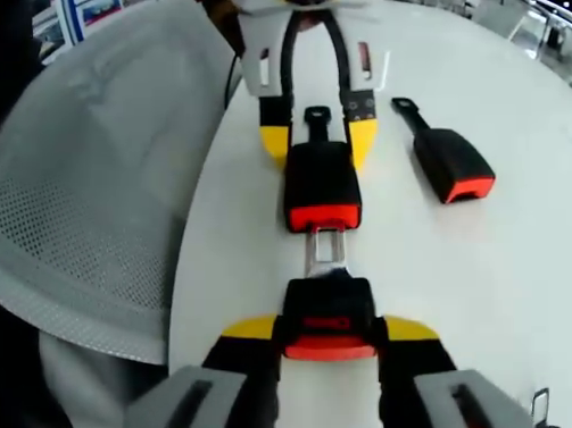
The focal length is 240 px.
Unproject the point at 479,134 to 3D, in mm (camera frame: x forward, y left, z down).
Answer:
(195, -215, -92)

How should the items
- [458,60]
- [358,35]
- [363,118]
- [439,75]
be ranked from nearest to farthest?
[358,35], [363,118], [439,75], [458,60]

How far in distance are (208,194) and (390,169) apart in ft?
0.51

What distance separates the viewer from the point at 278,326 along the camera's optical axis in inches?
3.86

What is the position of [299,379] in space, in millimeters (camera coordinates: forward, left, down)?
(113, -4, 94)

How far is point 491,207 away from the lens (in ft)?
0.48

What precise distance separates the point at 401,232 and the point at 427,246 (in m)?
0.02

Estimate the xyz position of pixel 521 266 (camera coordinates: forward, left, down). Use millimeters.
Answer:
(114, -177, 42)

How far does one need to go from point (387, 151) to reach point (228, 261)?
0.529 feet

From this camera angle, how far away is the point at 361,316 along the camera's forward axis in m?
0.11

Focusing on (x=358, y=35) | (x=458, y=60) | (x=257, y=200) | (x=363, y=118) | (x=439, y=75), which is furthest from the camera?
(x=458, y=60)

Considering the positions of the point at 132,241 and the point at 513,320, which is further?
the point at 132,241

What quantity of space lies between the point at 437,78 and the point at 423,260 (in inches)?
12.21

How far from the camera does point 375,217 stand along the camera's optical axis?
0.532 ft

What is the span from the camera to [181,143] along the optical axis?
0.782 feet

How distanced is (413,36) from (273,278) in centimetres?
63.4

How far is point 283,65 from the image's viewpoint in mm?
138

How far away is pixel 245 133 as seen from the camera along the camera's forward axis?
0.24 m

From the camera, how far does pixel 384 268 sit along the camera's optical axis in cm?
14.1

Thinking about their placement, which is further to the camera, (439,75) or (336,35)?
(439,75)

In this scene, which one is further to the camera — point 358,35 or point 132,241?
point 132,241

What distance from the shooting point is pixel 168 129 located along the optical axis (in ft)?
0.72

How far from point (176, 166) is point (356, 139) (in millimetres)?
176
